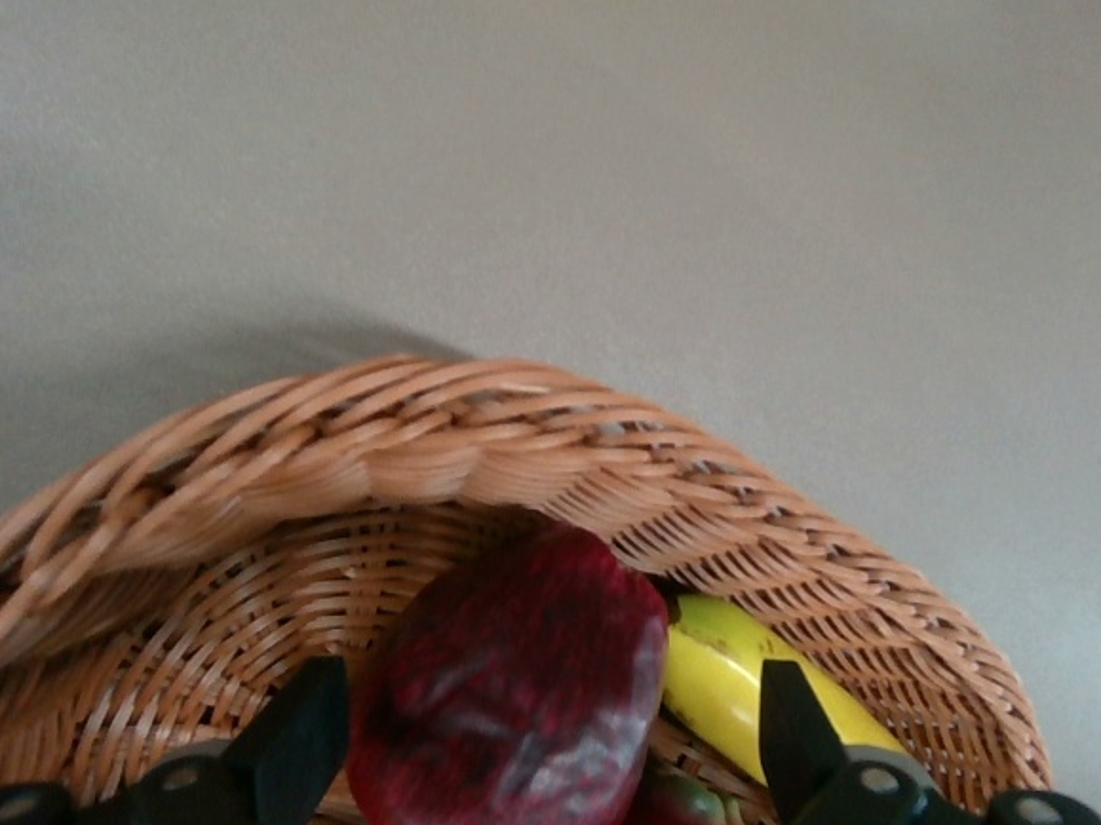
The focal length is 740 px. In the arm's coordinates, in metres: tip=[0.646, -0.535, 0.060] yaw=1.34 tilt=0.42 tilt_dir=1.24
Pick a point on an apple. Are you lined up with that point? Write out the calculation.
Apple: at (508, 715)
Where the gripper would land: (552, 704)
Gap right in the picture ~ -0.011 m
Gap up in the picture ~ 0.003 m
Picture right, in the arm's axes = (cos(yaw), sin(yaw)) = (cos(1.34), sin(1.34)) = (0.229, 0.973)
Picture up, in the arm's axes = (-sin(yaw), cos(yaw)) = (-0.973, 0.229)
Move = gap right * picture right + gap up * picture up = -0.011 * (0.229, 0.973) + 0.003 * (-0.973, 0.229) = (-0.005, -0.010) m
New position = tip + move = (0.646, -0.535) + (-0.005, -0.010) = (0.641, -0.545) m
Length of the move = sqrt((-0.005)**2 + (-0.010)**2) = 0.011 m
Lined up (within 0.02 m)? 0.011 < 0.02, so yes
